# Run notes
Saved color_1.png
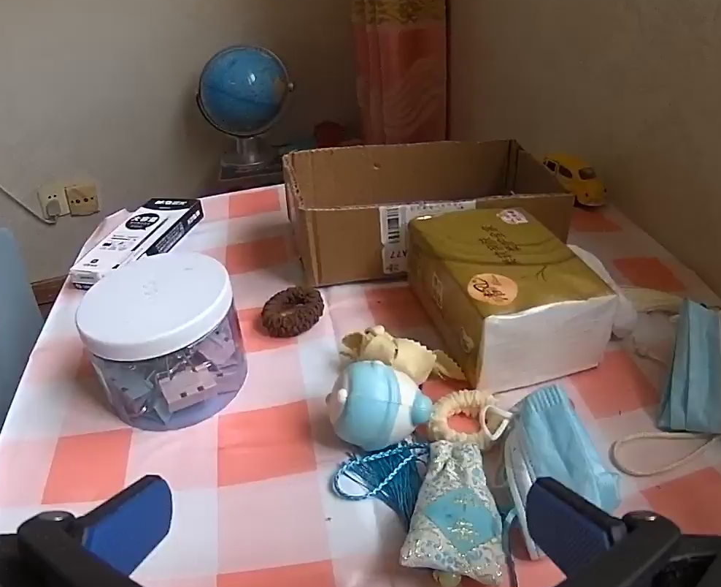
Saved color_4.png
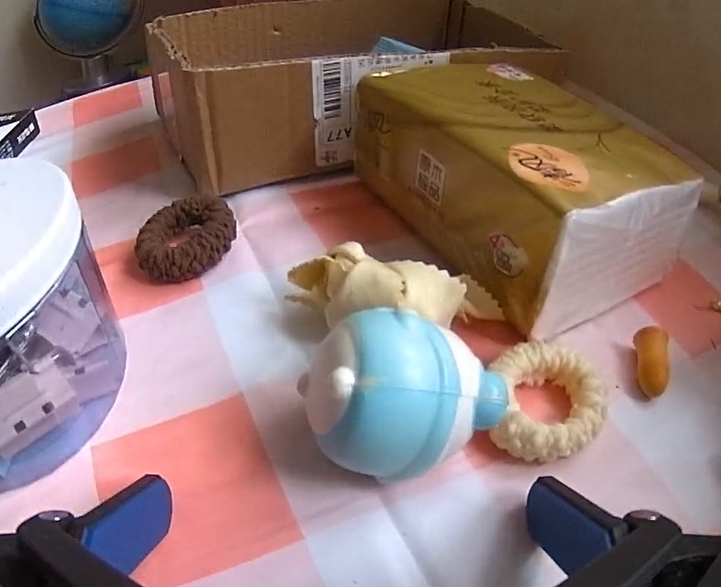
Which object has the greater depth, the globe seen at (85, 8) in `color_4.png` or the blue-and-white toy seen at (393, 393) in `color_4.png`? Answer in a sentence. The globe, it's more distant.
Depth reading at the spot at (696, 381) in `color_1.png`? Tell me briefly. About 28.2 centimeters.
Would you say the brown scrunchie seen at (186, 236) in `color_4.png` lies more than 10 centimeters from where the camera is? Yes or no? Yes.
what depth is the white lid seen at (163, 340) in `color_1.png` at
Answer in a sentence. That's 27.9 centimeters.
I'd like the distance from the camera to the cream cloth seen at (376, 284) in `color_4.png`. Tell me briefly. Maybe 17.1 centimeters.
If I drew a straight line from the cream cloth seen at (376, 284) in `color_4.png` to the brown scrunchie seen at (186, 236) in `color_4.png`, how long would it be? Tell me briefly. 10.7 centimeters
